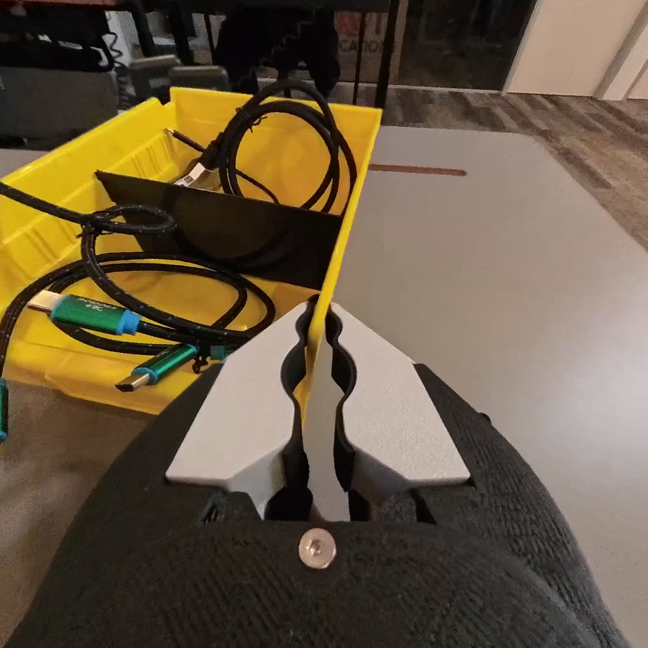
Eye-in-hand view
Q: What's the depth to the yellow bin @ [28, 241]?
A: 19.7 centimeters
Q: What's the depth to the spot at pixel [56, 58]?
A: 183.8 centimeters
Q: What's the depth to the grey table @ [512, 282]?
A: 30.3 centimeters
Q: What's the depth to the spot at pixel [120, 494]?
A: 6.0 centimeters
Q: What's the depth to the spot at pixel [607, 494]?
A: 18.2 centimeters
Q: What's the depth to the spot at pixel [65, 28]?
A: 133.0 centimeters
